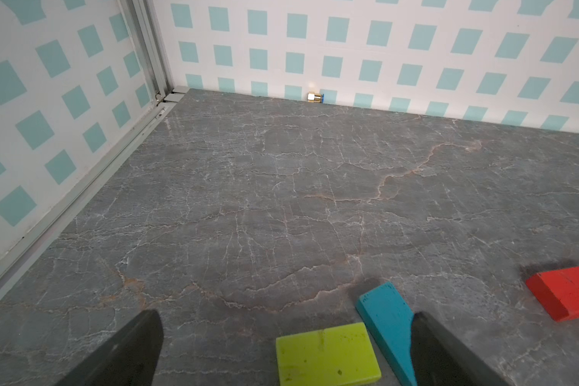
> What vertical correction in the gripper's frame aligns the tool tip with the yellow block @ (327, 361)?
down: 3 inches
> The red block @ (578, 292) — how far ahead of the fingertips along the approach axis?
3 inches
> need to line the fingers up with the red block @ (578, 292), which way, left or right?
right
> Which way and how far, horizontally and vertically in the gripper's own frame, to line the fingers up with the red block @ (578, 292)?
right: 9 inches and down: 3 inches
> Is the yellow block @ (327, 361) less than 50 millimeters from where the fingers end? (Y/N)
N
